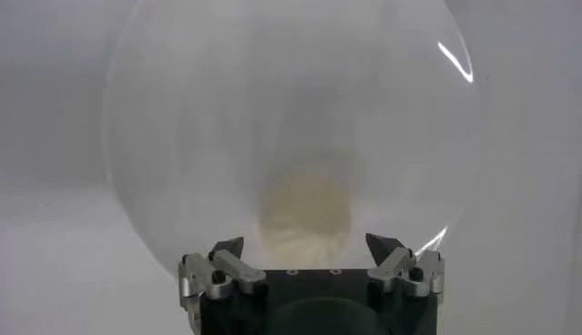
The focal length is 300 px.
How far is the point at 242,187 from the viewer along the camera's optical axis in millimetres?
250

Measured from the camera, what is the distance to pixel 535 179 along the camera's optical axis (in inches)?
13.05

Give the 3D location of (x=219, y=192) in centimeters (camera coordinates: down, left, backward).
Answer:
(1.6, 6.0, -24.5)

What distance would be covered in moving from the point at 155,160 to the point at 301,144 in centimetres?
11.7

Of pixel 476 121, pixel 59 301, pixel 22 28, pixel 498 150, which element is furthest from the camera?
pixel 498 150

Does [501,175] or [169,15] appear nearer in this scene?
[169,15]

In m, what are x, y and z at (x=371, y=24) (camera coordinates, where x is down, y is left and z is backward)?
(-0.127, -0.067, -0.254)

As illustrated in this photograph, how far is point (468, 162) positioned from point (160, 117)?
0.919 feet

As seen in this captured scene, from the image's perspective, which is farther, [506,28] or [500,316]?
[500,316]

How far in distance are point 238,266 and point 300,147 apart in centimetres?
12.8

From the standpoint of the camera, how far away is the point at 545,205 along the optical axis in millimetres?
340

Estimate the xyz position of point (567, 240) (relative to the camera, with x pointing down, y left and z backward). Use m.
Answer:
(0.081, -0.328, -0.355)

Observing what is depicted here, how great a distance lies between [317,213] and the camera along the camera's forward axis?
0.884ft

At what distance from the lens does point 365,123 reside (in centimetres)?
27.1

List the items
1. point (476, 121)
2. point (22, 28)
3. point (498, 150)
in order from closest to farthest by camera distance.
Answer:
point (22, 28)
point (476, 121)
point (498, 150)

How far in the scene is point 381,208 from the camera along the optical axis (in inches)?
11.10

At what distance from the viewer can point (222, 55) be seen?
232mm

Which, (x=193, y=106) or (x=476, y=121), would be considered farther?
(x=476, y=121)

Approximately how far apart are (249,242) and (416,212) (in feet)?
0.526

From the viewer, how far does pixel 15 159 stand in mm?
215

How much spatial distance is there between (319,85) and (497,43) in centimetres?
19.6

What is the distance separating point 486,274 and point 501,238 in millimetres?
44

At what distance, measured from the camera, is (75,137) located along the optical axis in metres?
0.222
